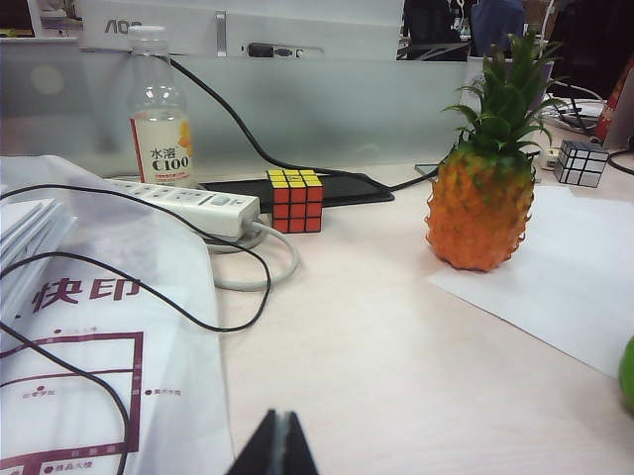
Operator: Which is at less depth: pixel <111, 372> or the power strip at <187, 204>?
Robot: pixel <111, 372>
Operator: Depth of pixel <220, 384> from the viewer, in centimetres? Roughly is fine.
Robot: 31 centimetres
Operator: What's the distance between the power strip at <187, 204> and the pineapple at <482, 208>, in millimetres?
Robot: 295 millimetres
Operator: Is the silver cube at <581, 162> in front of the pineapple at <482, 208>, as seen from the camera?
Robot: nope
